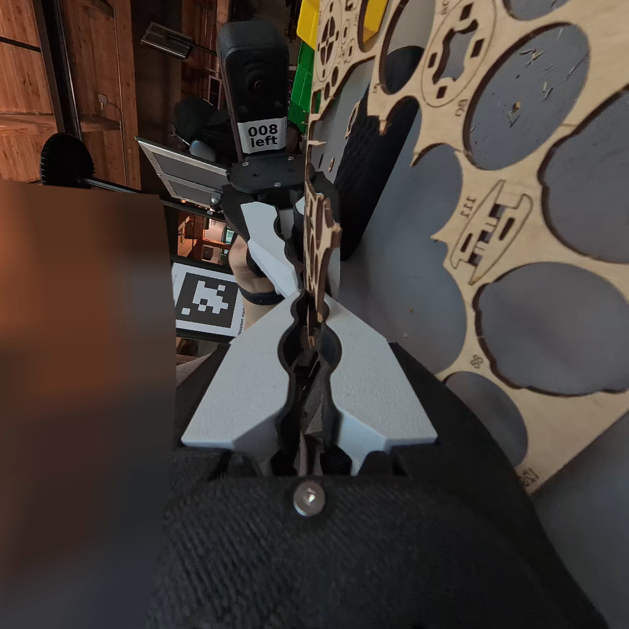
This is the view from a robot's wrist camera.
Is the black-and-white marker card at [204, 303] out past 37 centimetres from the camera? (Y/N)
Y
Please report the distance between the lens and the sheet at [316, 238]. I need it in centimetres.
11.2 centimetres
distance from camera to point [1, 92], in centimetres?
253.6 centimetres
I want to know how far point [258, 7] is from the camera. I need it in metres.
4.654 metres
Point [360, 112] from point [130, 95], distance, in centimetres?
545.5 centimetres
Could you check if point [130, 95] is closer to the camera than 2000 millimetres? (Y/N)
N
